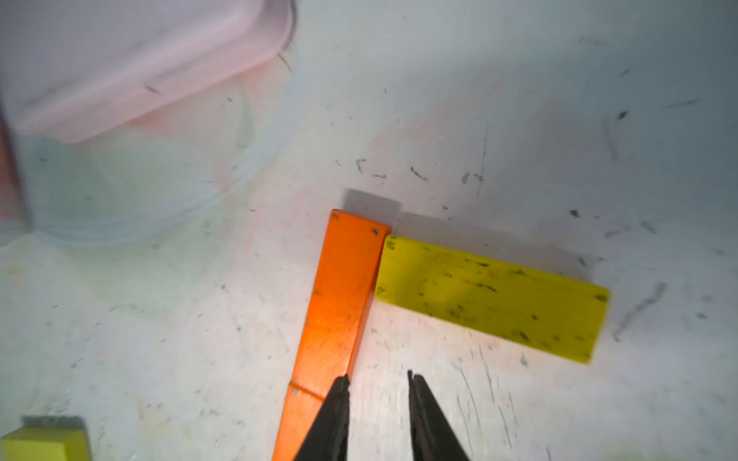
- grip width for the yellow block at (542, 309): 29 millimeters
